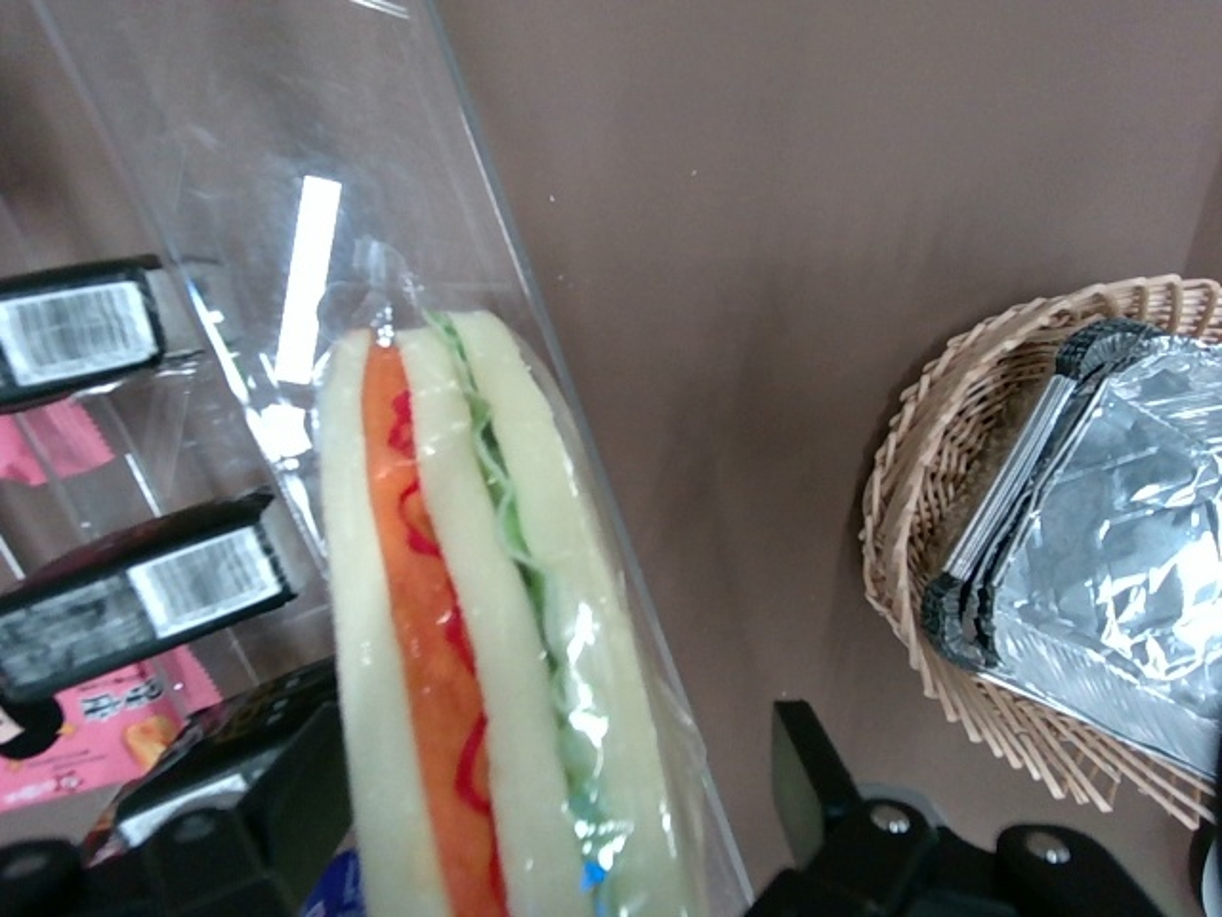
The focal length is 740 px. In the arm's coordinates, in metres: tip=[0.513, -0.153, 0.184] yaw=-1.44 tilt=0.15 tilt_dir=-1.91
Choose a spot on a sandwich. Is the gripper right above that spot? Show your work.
Sandwich: at (516, 788)
Where the gripper would land: (573, 712)
Error right in the picture ≈ -0.011 m
Error up in the picture ≈ 0.008 m, after correcting for the viewing angle (in raw pixels, the point is below the landing spot)
Picture right, in the arm's axes = (cos(yaw), sin(yaw)) = (cos(-1.44), sin(-1.44)) = (0.130, -0.991)
Picture up, in the arm's axes = (-sin(yaw), cos(yaw)) = (0.991, 0.130)
Move = error right × picture right + error up × picture up = -0.011 × (0.130, -0.991) + 0.008 × (0.991, 0.130) = (0.006, 0.012) m
Goal = tip + move = (0.513, -0.153) + (0.006, 0.012) = (0.519, -0.141) m
Length of the move = √(0.006² + 0.012²) = 0.013 m
Lined up (within 0.02 m)? 0.013 < 0.02, so yes
